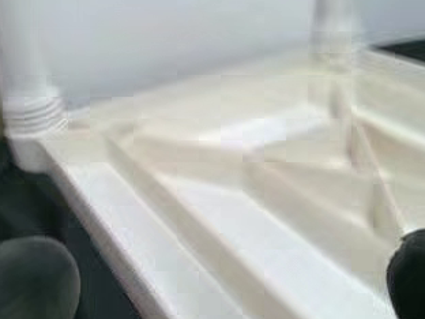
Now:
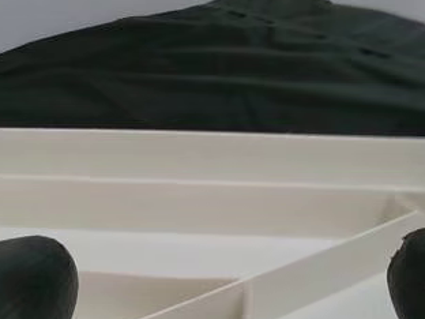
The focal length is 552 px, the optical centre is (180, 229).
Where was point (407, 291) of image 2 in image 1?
on the gripper
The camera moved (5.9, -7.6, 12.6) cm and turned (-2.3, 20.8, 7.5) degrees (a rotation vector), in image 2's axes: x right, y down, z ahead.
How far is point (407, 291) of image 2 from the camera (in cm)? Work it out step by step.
Same point in image 1: it moves with the camera, so can't triangulate
Depth by eye ≈ 9.6 cm
